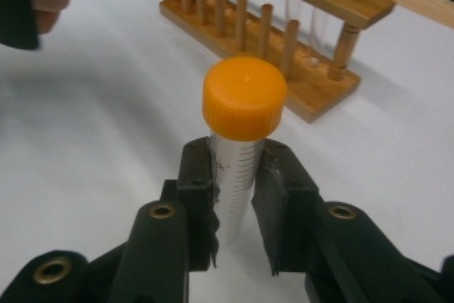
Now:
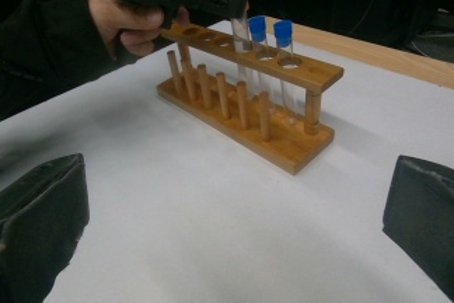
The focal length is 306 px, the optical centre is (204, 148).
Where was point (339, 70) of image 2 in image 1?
[390, 4]
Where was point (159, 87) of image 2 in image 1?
[162, 4]
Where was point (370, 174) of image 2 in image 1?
[393, 132]
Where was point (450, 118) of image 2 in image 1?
out of view
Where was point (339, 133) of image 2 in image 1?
[365, 83]
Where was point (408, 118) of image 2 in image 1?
[442, 75]
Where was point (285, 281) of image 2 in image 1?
hidden
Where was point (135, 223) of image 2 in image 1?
[127, 157]
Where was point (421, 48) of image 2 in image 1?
hidden
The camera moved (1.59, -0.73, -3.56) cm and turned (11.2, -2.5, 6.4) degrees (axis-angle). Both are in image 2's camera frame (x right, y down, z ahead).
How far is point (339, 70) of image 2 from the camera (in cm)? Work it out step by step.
In image 1: (390, 4)
Lens distortion: small
Corrected for the turn = (390, 4) rotated by (-11.2, 2.5, -6.4) degrees = (381, 50)
Parallax in x = 381 - 339 = 42 px
Pixels from centre = 381 - 204 = 177 px
Depth = (focal length * move right - pixels from centre * move ahead) / parallax = (306 * 1.59 - 177 * (-3.56)) / 42 = (486.54 - (-630.12)) / 42 = 1116.66 / 42 = 26.6 cm
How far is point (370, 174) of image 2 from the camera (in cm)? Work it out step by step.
In image 1: (393, 132)
Lens distortion: small
Corrected for the turn = (393, 132) rotated by (-11.2, 2.5, -6.4) degrees = (413, 170)
Parallax in x = 413 - 370 = 43 px
Pixels from centre = 413 - 204 = 209 px
Depth = (focal length * move right - pixels from centre * move ahead) / parallax = (306 * 1.59 - 209 * (-3.56)) / 43 = (486.54 - (-744.04)) / 43 = 1230.58 / 43 = 28.6 cm
